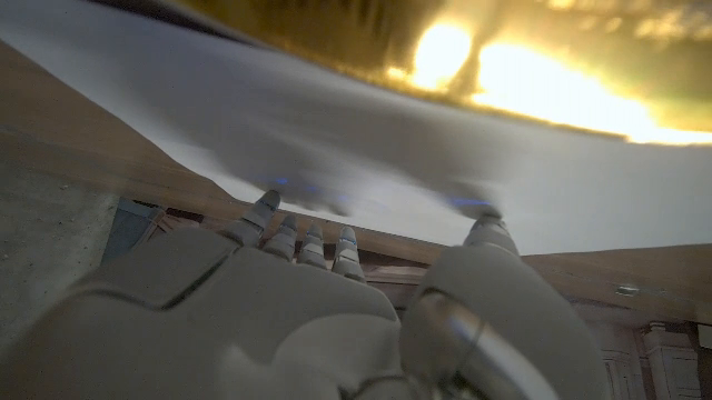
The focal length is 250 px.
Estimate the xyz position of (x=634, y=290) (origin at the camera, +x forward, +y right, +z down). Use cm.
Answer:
(30.0, 33.4, 9.2)

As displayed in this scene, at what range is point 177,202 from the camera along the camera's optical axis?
0.415 metres

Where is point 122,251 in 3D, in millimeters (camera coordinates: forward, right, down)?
(479, -457, 78)

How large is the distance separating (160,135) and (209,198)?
0.184 metres

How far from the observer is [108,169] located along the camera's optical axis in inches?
9.80

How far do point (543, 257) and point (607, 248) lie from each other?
0.071 meters

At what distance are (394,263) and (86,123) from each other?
50.1 centimetres

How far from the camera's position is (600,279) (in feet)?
0.908

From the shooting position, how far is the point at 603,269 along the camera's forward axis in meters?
0.220

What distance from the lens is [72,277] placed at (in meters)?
0.474

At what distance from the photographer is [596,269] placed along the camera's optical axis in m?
0.226

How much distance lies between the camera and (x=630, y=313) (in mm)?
555

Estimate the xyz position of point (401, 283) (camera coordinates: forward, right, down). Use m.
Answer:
(0.544, 0.093, 0.154)

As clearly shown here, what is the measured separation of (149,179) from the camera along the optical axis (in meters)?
0.257

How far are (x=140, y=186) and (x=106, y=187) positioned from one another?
0.158 m

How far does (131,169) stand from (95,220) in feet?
1.402

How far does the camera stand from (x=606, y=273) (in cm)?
23.7
